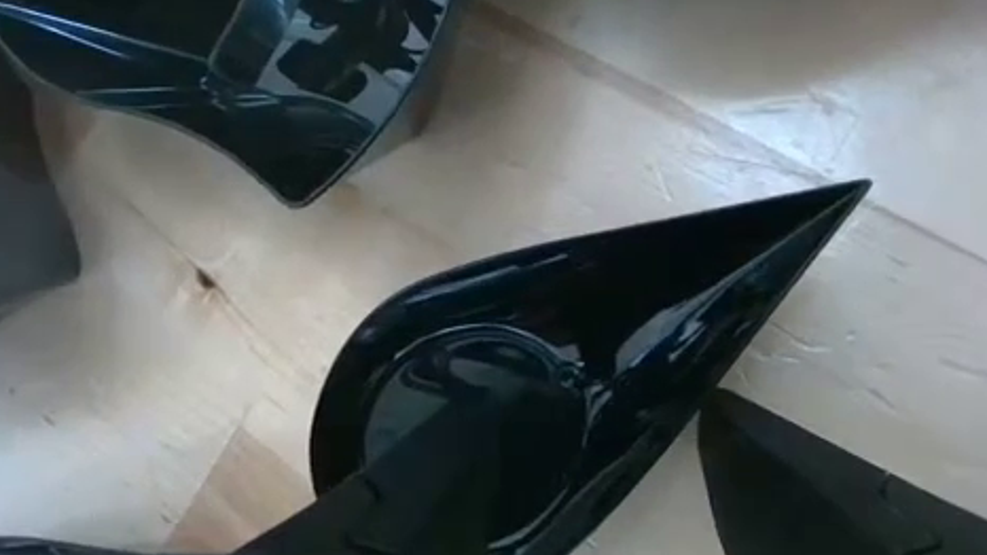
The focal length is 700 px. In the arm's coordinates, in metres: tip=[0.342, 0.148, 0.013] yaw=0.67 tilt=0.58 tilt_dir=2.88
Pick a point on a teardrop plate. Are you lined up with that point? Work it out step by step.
Teardrop plate: at (577, 367)
Going straight down, the gripper lands at: (599, 416)
Gap right in the image ≈ 0.000 m
Gap up in the image ≈ 0.008 m
Image right, in the arm's axes = (cos(yaw), sin(yaw)) = (cos(0.67), sin(0.67)) = (0.784, 0.621)
Image up, in the arm's axes = (-sin(yaw), cos(yaw)) = (-0.621, 0.784)
Move = gap right × image right + gap up × image up = 0.000 × (0.784, 0.621) + 0.008 × (-0.621, 0.784) = (-0.005, 0.006) m
New position = tip + move = (0.342, 0.148) + (-0.005, 0.006) = (0.337, 0.154) m
Distance to move = √((-0.005)² + 0.006²) = 0.008 m
Lined up (within 0.02 m)? 0.008 < 0.02, so yes
